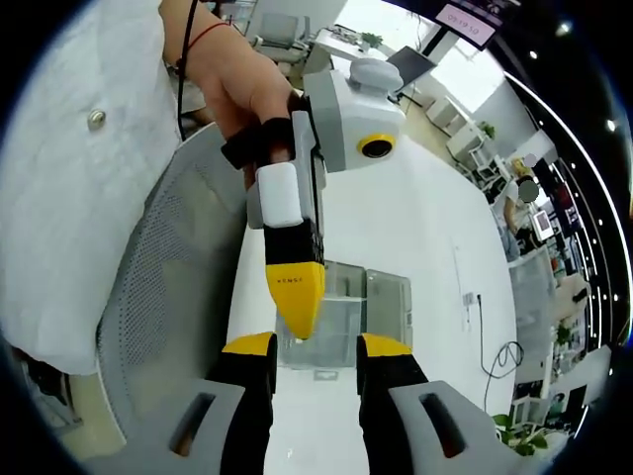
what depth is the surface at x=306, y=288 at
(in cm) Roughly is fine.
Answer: I'd say 11 centimeters.
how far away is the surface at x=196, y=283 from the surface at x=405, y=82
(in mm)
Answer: 922 millimeters
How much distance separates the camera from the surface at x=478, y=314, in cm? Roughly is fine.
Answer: It's roughly 49 centimeters from the lens.
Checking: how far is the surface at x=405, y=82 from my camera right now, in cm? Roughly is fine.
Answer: The depth is 59 centimeters.
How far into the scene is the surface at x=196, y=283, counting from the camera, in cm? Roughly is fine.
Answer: About 24 centimeters from the camera.
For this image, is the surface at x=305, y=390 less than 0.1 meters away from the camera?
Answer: no
